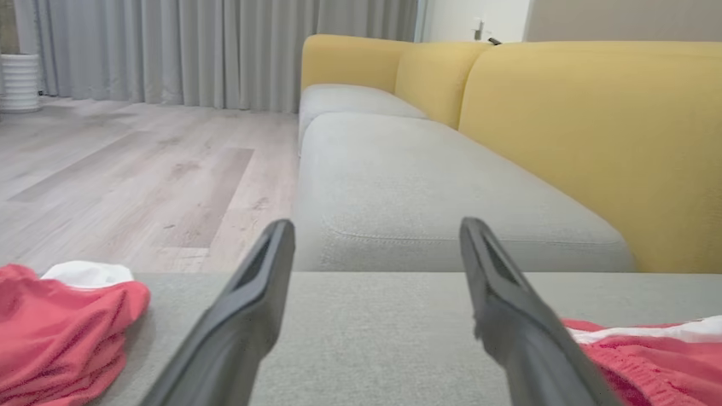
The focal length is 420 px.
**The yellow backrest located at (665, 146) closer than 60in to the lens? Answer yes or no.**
yes

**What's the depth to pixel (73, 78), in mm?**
3304mm

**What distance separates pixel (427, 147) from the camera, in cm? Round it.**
107cm

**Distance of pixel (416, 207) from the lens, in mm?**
686mm

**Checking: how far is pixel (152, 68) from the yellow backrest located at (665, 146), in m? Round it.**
3.60m

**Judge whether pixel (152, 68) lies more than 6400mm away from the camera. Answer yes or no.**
no

